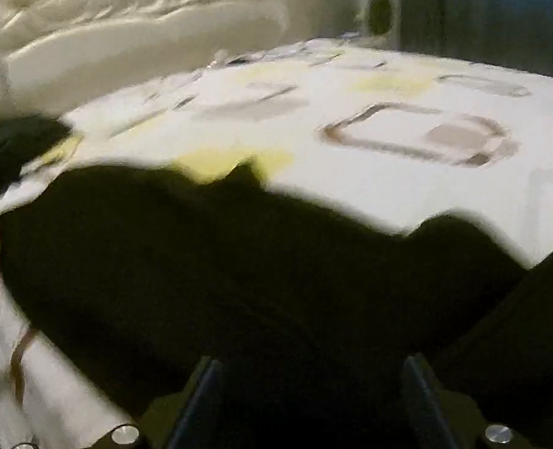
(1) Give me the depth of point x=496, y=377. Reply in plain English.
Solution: Maybe 14.0 centimeters.
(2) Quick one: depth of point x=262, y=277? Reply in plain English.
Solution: 23.6 centimeters.
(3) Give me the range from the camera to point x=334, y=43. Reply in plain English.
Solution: That's 176.5 centimeters.
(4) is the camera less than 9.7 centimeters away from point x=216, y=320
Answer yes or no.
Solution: No
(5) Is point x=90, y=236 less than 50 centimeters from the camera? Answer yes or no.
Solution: Yes
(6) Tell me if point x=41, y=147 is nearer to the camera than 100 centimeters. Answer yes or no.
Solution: Yes
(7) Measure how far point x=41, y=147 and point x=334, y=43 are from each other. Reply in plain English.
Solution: Approximately 153.0 centimeters.
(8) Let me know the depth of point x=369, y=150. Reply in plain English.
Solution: Looks like 46.5 centimeters.
